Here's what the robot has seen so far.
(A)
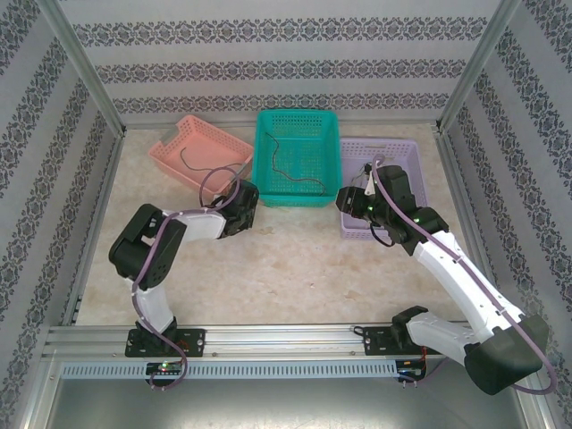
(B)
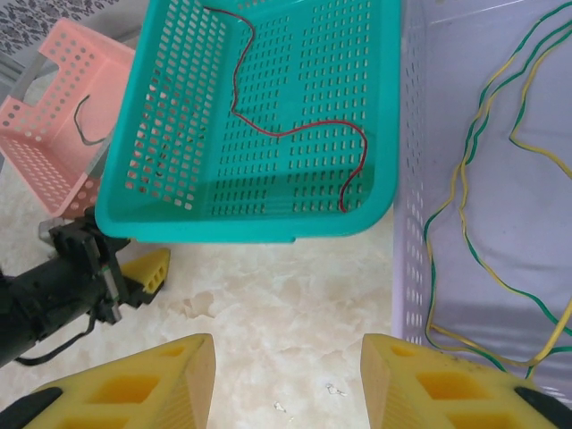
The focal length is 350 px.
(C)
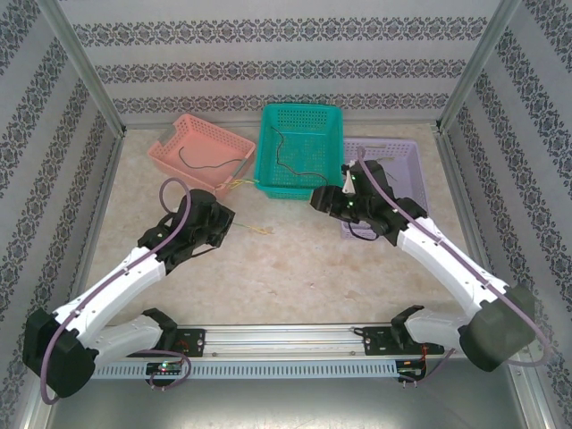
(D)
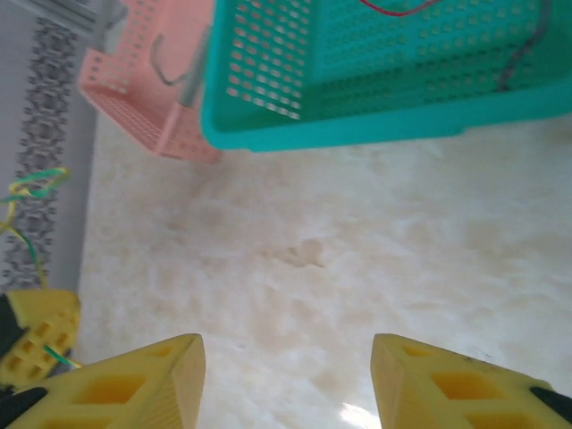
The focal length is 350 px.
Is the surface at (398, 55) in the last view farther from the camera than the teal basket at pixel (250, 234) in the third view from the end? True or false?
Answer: True
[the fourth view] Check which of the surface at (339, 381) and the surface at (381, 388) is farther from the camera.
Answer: The surface at (339, 381)
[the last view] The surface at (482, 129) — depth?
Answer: 25.0 cm
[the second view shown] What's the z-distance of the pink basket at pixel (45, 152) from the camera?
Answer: 56.9 cm
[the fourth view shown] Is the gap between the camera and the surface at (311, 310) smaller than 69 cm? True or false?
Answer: True
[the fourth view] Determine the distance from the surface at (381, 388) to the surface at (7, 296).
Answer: 25.4 cm
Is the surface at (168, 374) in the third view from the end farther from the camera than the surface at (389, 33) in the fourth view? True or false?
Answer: False
